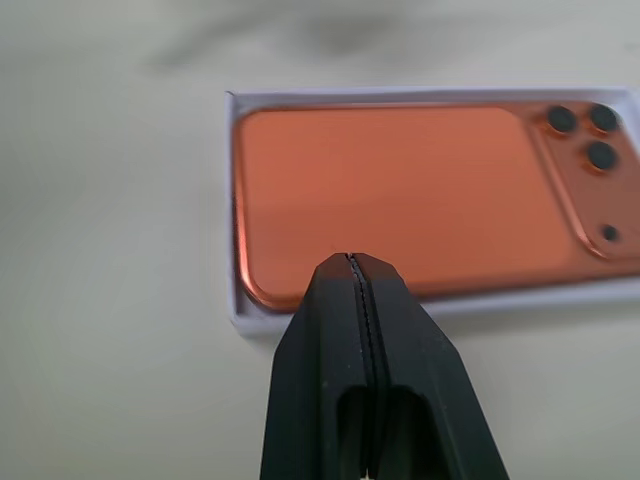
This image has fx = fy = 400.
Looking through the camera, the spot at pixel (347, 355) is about 0.061 metres away.
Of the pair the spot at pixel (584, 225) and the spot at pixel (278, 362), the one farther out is the spot at pixel (584, 225).
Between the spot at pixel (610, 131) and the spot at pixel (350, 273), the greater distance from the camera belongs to the spot at pixel (610, 131).
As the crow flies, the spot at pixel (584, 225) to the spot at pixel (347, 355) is 0.133 metres.
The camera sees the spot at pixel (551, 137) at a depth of 0.165 metres.
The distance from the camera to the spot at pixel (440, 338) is 0.066 metres.
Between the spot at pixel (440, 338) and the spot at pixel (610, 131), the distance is 0.159 metres.
